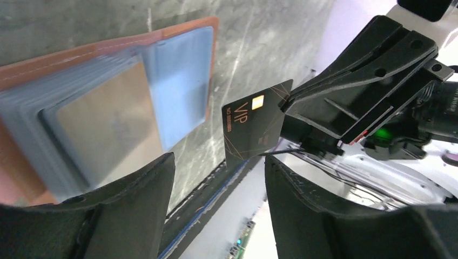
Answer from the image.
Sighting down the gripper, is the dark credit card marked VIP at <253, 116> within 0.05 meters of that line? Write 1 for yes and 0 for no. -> 1
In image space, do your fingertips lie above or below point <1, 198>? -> Above.
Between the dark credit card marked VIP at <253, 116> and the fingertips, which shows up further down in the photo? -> The fingertips.
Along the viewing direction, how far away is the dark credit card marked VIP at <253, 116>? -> 0.166 meters.
